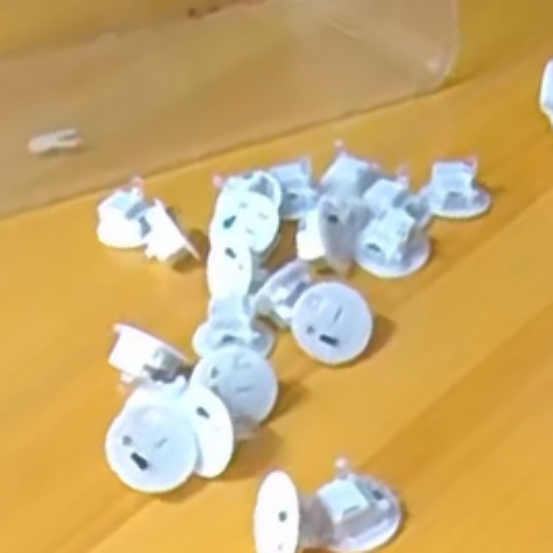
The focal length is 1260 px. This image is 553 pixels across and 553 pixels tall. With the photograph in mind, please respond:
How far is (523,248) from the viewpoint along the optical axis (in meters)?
0.580

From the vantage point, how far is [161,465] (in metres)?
0.460

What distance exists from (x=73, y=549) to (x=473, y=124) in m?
0.317

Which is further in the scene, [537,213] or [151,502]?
[537,213]

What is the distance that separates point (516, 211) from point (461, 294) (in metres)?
0.068

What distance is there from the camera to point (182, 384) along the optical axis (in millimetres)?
493

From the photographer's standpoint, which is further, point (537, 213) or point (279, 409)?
point (537, 213)

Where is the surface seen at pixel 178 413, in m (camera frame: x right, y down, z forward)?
(-0.036, 0.051, 0.471)

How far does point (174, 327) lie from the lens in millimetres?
553

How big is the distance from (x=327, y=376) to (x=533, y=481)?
0.304 feet

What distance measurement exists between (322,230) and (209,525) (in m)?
0.155

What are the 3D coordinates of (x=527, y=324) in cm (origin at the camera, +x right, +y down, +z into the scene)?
(10.6, 2.1, 53.2)

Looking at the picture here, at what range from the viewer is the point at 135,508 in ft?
1.511

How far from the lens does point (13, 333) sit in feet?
1.801

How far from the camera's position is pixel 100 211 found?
1.917 ft

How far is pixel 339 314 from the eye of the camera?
516 mm

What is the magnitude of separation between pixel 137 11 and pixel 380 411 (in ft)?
1.604

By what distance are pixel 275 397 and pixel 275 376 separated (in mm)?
20

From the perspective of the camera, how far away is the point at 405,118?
0.663 metres

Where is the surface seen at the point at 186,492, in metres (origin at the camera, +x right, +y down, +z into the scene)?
(-0.033, 0.080, 0.468)
